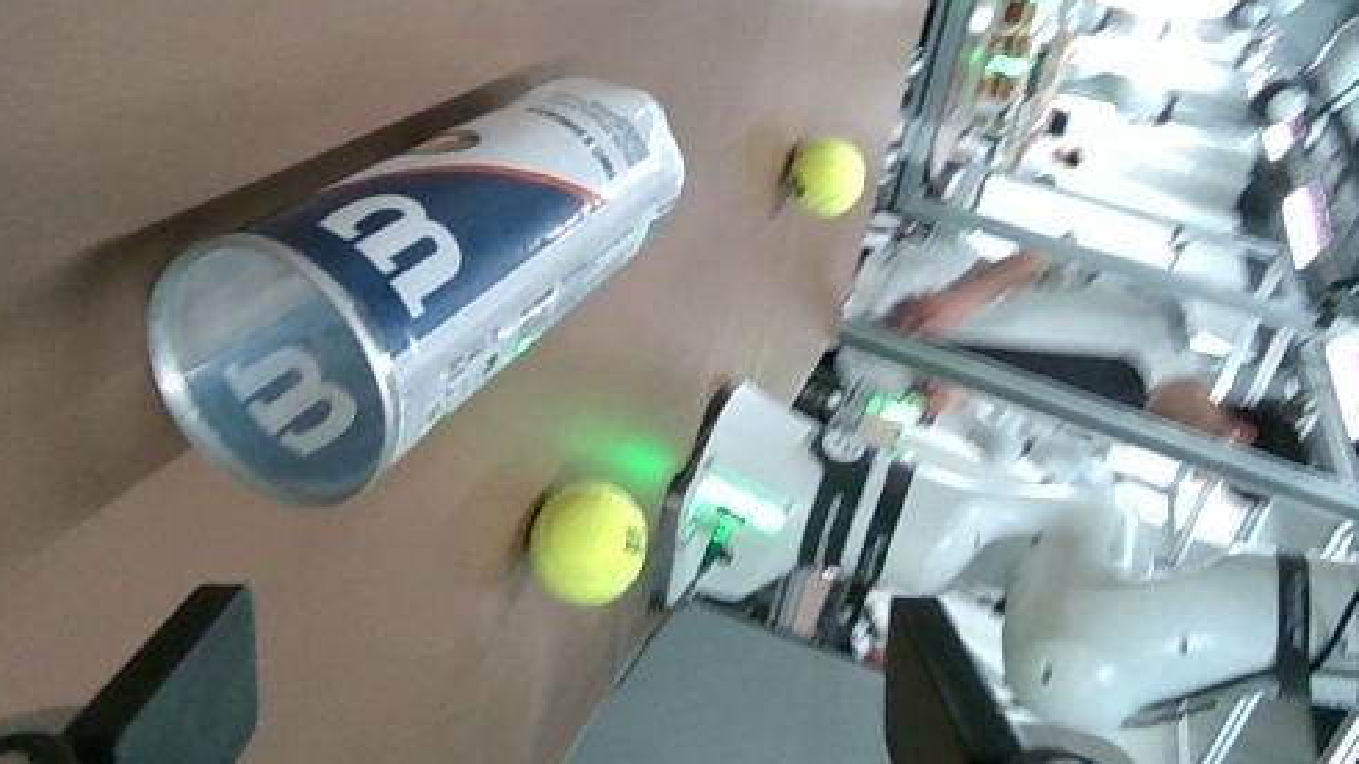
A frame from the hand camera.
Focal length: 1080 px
Before I do anything, I need to know how wide the can is. 2.6 in
How far off is the can from whoever took this picture? 10.4 in
